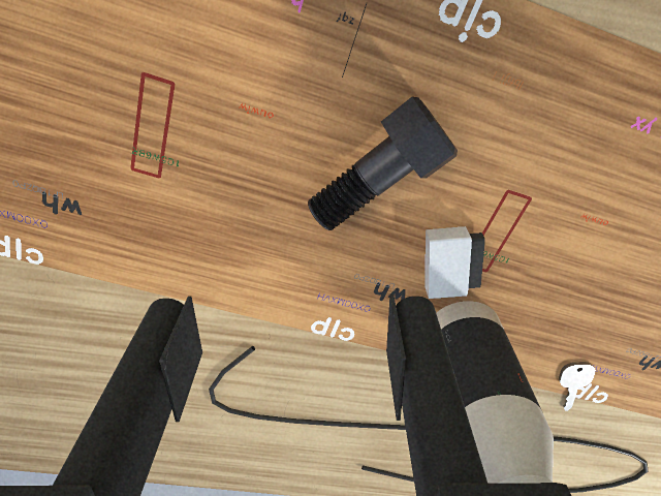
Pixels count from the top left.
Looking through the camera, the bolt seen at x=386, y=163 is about 21.3 centimeters away.
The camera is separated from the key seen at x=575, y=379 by 31.7 centimeters.
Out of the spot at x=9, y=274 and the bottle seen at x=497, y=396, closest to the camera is the bottle seen at x=497, y=396.
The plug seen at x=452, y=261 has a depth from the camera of 25.5 centimeters.
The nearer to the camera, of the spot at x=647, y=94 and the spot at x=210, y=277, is the spot at x=647, y=94.
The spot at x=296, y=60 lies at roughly 21.3 centimeters from the camera.
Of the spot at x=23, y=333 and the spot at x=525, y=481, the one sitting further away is the spot at x=23, y=333.
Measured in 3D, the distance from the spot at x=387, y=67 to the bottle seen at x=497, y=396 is 16.1 centimeters.
